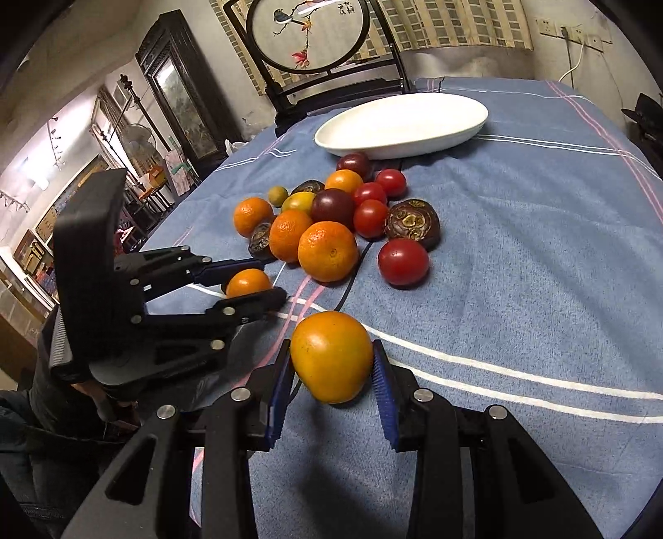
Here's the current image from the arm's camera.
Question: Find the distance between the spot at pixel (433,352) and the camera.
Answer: Around 0.126 m

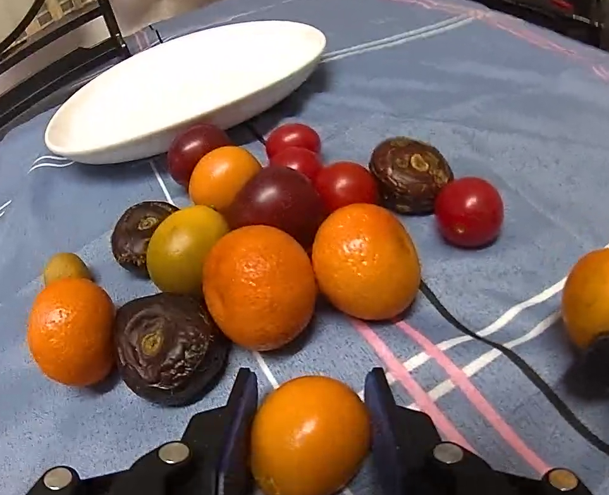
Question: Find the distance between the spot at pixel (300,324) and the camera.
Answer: Around 0.128 m

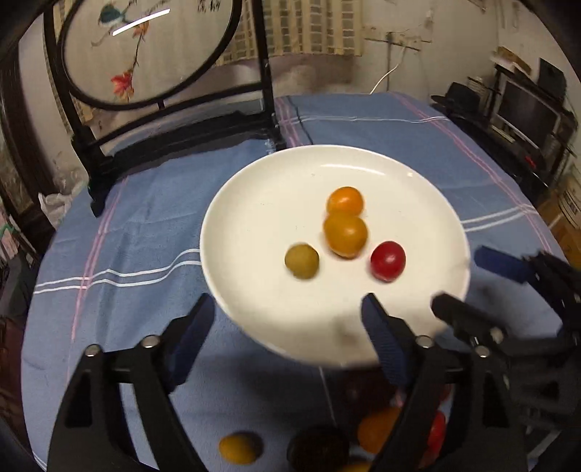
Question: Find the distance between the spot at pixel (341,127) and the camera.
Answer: Around 0.374 m

